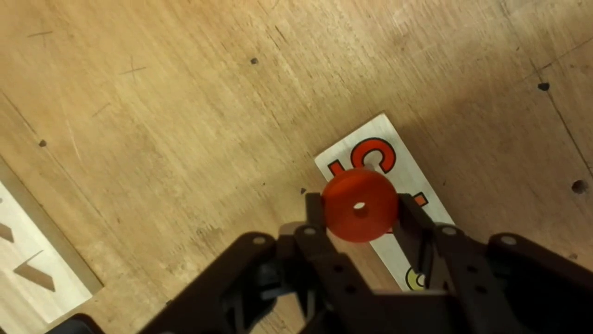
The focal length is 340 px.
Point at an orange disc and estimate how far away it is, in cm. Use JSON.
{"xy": [359, 227], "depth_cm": 16.5}
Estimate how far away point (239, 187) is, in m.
0.243
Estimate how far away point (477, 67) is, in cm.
20.9
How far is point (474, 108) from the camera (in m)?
0.215
